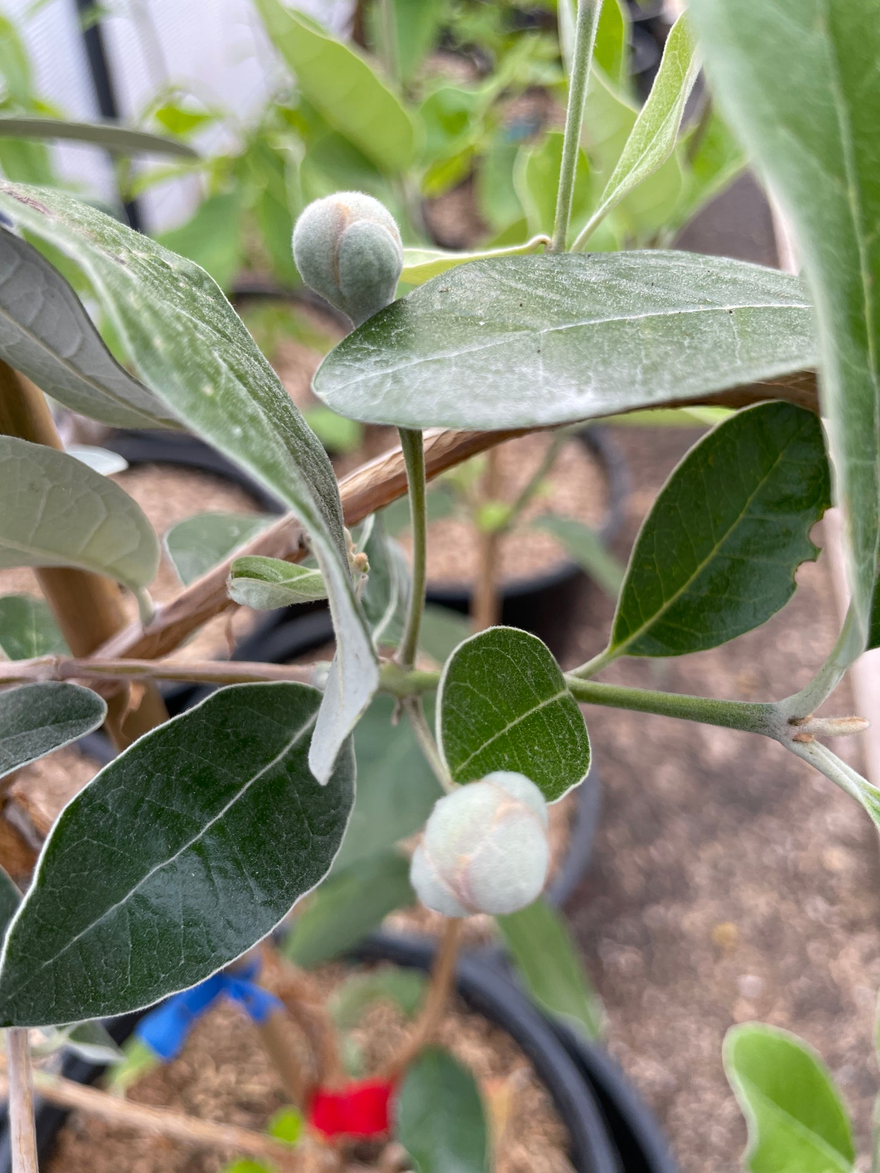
Of the two, the green leaf at column 568, row 341 and the green stem at column 418, row 543, the farther is the green stem.
Looking through the camera, point column 131, row 948 is about 152 mm away.
From the viewpoint of this photo, the midrib of leaf at column 592, row 322 is 138 mm away.
Point column 324, row 234 lies at roughly 146 mm from the camera.
